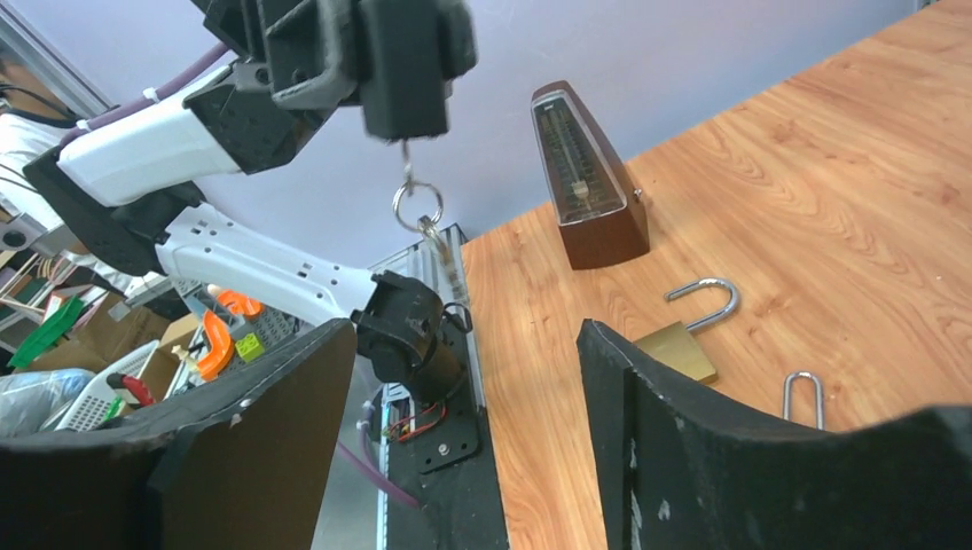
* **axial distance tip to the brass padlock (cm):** 15.1
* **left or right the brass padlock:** right
